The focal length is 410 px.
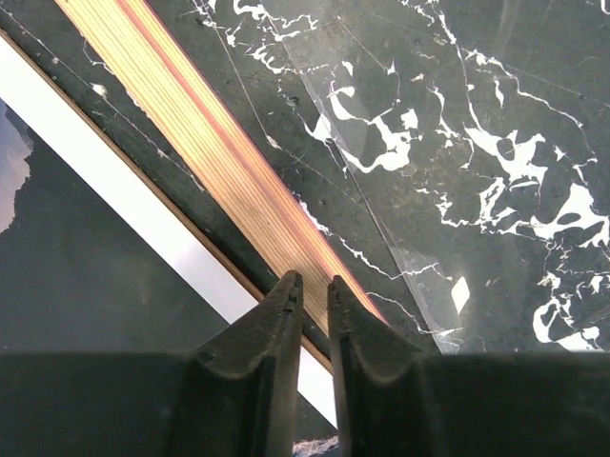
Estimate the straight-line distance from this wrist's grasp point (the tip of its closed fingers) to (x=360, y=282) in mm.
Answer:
34

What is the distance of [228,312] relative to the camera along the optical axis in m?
0.17

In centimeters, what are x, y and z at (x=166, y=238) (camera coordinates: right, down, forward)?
(-5.4, 0.4, 16.4)

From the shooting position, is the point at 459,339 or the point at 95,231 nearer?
the point at 95,231

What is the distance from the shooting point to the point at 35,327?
173 millimetres

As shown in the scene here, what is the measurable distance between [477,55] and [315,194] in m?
0.08

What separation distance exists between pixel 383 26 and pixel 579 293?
5.68 inches

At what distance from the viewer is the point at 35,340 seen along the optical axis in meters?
0.17

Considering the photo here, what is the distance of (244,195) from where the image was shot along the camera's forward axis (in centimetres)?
16.2

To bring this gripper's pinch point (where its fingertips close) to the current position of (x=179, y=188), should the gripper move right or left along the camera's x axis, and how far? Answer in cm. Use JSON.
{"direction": "left", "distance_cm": 5.2}

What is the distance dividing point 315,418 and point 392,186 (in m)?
0.11

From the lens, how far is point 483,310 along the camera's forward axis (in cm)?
18.1

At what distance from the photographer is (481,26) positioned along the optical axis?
14.9cm

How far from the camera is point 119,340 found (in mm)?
175

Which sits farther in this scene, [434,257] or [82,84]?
[434,257]

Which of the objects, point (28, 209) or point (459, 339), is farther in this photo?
point (459, 339)

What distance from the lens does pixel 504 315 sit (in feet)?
0.60

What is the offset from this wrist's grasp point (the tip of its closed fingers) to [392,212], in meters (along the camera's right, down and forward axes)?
(0.033, -0.026, 0.019)

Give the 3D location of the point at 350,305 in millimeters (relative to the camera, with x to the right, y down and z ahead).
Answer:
(12, 20, 108)

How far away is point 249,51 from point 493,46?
0.298 ft

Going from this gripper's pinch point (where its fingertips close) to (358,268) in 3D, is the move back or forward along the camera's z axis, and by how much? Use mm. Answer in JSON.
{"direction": "forward", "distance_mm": 25}

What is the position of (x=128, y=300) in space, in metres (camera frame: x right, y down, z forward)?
(-0.072, 0.030, 0.171)

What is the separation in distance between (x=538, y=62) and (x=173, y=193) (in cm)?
14.9

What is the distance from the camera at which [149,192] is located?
15.9 cm

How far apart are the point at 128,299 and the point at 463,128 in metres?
0.15
